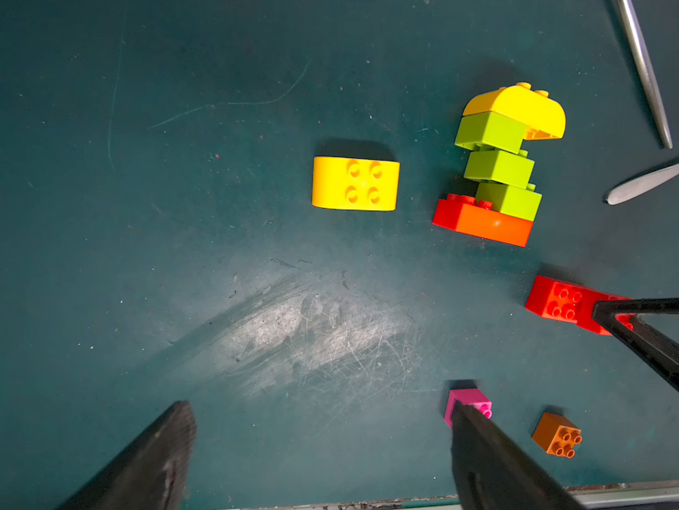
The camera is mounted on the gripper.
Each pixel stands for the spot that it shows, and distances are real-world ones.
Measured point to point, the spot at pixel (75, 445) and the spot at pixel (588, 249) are 461 mm apart.
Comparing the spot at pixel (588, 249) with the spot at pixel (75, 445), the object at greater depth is the spot at pixel (588, 249).
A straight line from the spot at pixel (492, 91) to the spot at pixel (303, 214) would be 156 mm long.
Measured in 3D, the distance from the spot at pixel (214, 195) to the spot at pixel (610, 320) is 315 mm.
